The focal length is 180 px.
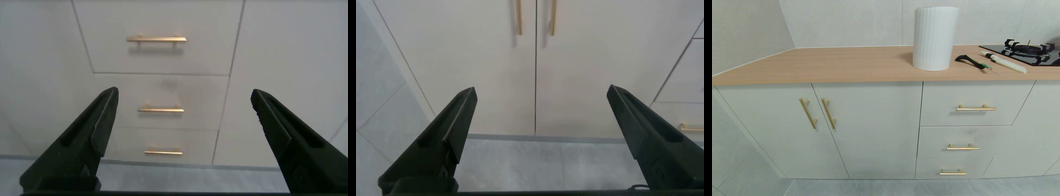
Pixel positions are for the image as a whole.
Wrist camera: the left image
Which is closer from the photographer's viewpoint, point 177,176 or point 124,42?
point 124,42

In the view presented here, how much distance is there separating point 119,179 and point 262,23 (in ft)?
2.63

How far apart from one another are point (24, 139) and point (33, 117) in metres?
0.17

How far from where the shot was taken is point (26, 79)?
0.52m

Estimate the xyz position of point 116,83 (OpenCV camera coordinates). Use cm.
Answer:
(-16.4, -4.2, 51.0)

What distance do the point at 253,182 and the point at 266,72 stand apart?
56.8 centimetres

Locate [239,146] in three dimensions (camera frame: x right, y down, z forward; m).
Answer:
(0.248, 0.181, 0.662)

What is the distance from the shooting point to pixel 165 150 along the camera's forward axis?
69.8 centimetres

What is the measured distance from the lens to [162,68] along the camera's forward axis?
47.1 centimetres

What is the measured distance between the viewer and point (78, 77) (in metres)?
0.50

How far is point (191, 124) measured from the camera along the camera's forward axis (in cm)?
59.8

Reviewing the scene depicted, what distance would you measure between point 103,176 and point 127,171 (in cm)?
11.4

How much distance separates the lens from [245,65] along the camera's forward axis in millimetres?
453

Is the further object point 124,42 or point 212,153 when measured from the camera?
point 212,153

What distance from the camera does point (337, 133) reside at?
23.27 inches

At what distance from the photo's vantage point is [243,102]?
20.84 inches

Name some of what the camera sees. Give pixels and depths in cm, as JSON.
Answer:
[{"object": "drawers", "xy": [162, 54], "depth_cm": 44.7}]

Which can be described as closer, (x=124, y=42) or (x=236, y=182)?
(x=124, y=42)
